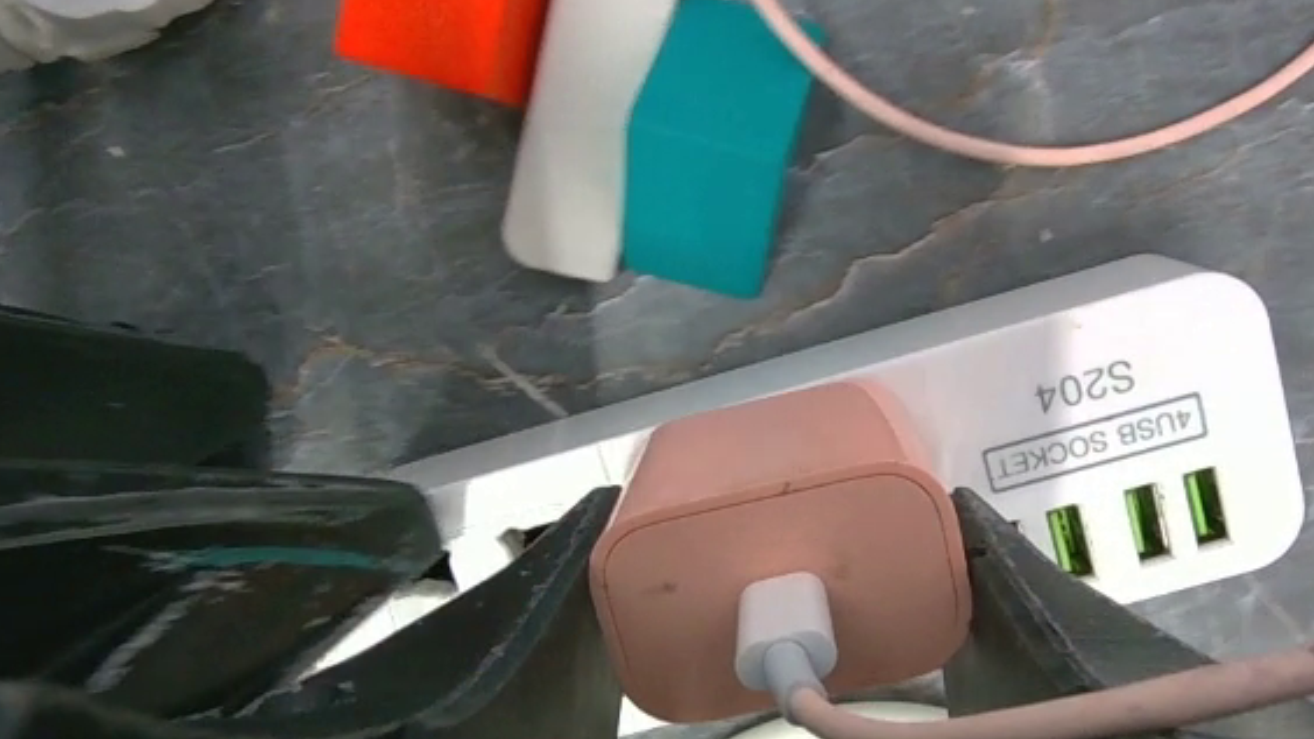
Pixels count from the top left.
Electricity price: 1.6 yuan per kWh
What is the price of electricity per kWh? 1.6 yuan
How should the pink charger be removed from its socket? Grip it firmly by its body and pull it straight out, without tugging on the cable.
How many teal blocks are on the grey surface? There is one teal block.
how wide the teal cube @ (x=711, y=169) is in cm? 2.5 cm.
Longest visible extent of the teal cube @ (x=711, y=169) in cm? 4.8 cm.
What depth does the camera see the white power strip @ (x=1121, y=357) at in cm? 15.2 cm.
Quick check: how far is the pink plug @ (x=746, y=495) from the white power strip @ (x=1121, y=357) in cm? 6.9 cm.
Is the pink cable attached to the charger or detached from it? Attached to it
